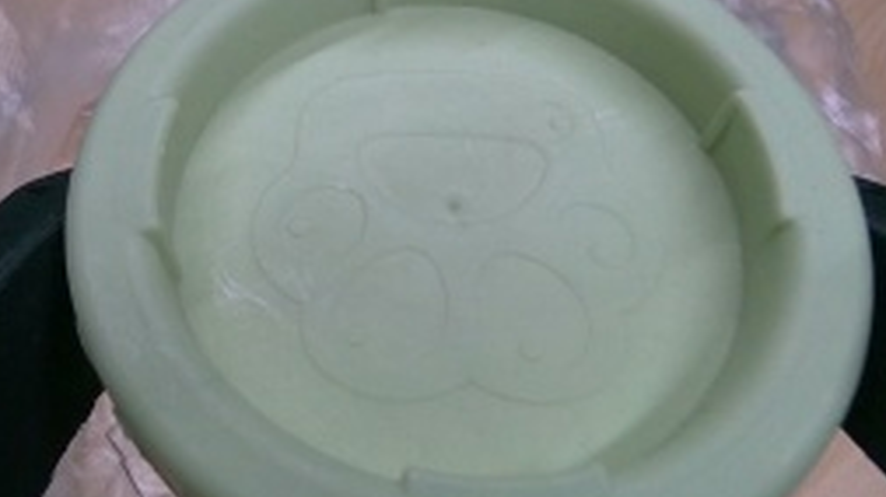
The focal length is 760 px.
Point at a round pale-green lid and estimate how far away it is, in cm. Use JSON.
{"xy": [471, 253], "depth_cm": 8.0}
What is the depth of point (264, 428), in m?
0.062
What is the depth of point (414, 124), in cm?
8.7
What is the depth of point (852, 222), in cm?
7.4
